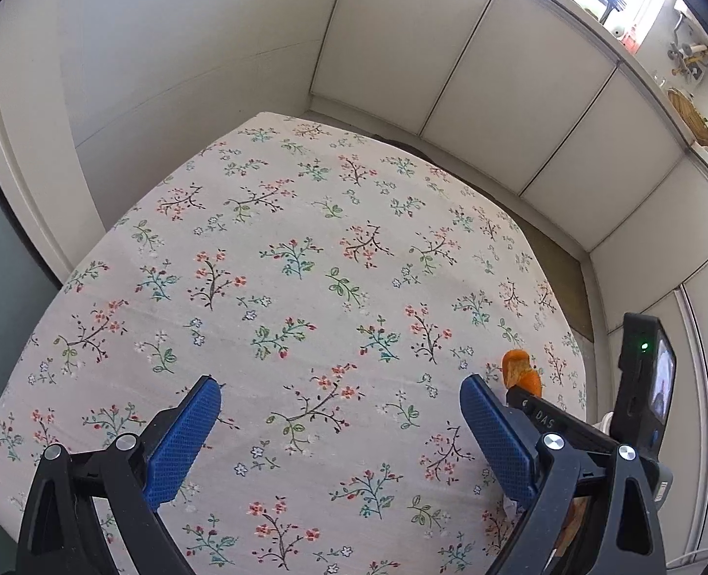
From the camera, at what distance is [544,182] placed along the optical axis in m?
0.842

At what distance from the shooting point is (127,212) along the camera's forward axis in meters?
0.252

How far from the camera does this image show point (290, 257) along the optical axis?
281 mm

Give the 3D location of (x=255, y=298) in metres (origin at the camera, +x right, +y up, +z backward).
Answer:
(-0.085, -0.009, -0.250)

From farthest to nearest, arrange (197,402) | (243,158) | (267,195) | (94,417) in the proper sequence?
(243,158) → (267,195) → (94,417) → (197,402)

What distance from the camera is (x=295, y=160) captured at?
1.166 feet

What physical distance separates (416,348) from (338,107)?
0.951 metres

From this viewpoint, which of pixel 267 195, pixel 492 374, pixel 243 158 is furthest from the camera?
pixel 243 158

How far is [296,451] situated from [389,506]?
8.7 centimetres

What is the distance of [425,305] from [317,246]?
124 mm

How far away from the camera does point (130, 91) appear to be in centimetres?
26.9

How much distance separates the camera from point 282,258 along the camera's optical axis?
0.916ft

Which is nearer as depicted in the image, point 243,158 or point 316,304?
point 316,304

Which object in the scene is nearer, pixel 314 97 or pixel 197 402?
pixel 197 402

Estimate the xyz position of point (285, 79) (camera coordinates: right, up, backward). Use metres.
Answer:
(-0.184, 0.584, -0.684)

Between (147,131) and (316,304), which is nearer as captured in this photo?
(316,304)

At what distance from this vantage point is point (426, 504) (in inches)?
7.79

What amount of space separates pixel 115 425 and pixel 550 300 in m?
0.546

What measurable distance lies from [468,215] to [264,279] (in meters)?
0.290

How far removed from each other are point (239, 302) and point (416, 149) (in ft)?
3.046

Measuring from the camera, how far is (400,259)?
1.044 feet

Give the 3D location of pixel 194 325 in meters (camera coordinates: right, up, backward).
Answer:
(-0.129, -0.030, -0.219)

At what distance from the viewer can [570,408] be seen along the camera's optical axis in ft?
0.963
